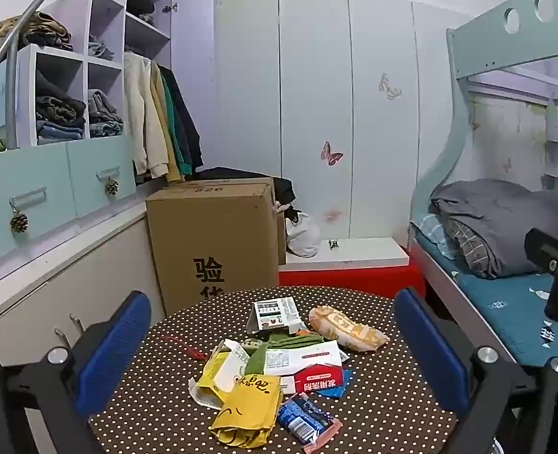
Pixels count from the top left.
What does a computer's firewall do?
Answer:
A firewall filters network traffic to block unwanted connections.
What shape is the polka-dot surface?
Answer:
Round
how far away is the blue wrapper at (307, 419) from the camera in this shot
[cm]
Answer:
29.5
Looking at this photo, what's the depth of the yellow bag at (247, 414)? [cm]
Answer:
28.1
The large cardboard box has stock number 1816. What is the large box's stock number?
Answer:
The large box's stock number is 1816.
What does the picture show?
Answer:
A gripper faces a pile of packets and small boxes on a polka-dot surface in a bedroom with hanging clothes, a big cardboard box and a bed.
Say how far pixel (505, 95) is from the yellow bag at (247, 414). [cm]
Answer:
209.6
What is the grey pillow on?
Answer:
The grey pillow is on the bed.
